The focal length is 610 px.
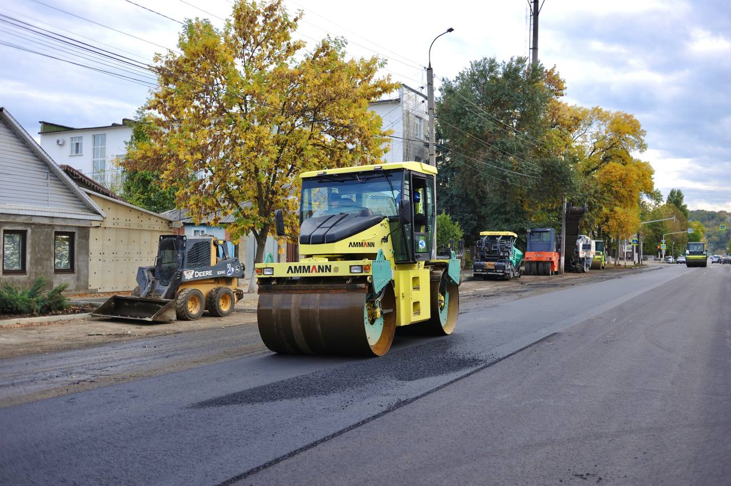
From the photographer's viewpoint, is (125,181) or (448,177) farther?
(448,177)

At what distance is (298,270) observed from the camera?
29.3ft

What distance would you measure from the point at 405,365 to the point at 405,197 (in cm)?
275

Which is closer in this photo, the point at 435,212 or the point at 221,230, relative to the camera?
the point at 435,212

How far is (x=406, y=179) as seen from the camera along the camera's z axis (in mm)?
9828

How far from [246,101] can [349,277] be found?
12.7 m

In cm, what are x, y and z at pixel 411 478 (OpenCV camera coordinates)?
(33, 168, 433)

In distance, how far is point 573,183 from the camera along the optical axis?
41.2 meters

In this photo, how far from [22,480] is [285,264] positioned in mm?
5009

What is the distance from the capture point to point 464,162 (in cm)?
4216

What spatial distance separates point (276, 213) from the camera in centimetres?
1005

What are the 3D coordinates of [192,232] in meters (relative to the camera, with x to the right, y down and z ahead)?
(-9.26, -0.58, 32.53)

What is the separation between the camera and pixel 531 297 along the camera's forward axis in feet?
69.1

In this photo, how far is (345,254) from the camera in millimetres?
9438

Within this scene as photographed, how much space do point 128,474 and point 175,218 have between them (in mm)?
28305

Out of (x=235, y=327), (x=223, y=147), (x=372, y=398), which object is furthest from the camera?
(x=223, y=147)

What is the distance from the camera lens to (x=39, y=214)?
19125 millimetres

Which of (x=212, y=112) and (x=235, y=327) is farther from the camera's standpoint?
(x=212, y=112)

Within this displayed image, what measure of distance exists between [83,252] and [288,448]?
18507mm

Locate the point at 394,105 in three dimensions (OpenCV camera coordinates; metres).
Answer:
(2.02, -9.65, 42.53)

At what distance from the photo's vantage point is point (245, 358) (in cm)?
915

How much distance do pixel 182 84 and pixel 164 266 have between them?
23.5 feet

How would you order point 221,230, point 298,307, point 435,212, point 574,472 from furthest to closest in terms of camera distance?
point 221,230 → point 435,212 → point 298,307 → point 574,472
